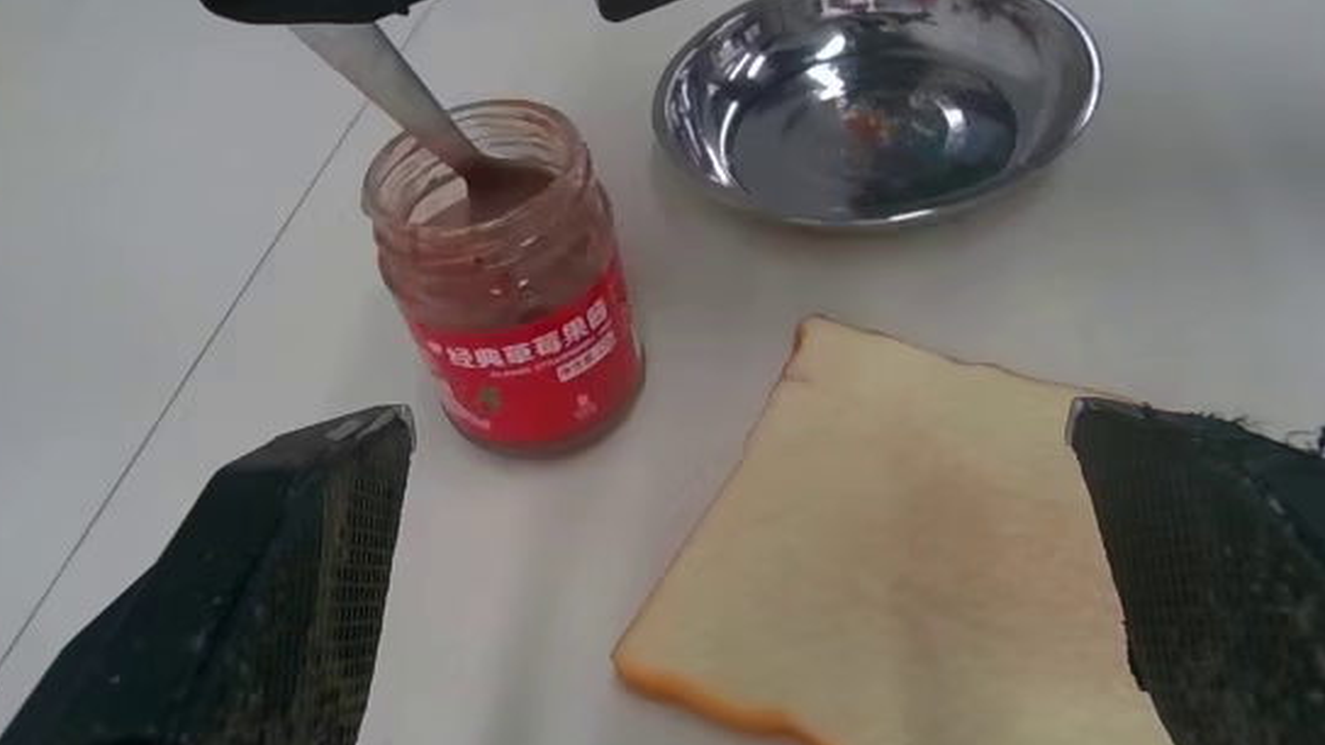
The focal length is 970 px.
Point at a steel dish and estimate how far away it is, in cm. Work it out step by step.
Location: (880, 93)
Edges: (652, 109), (1100, 85)
Span in the image = sqrt((1100 - 652)^2 + (109 - 85)^2) = 449 px
Physical span: about 14.0 cm
Distance from the camera = focal length * physical span / span in the image = 970 * 14.0 / 449 = 30.2 cm
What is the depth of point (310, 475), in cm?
7.6
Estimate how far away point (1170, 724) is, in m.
0.083
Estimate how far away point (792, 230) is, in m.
0.296
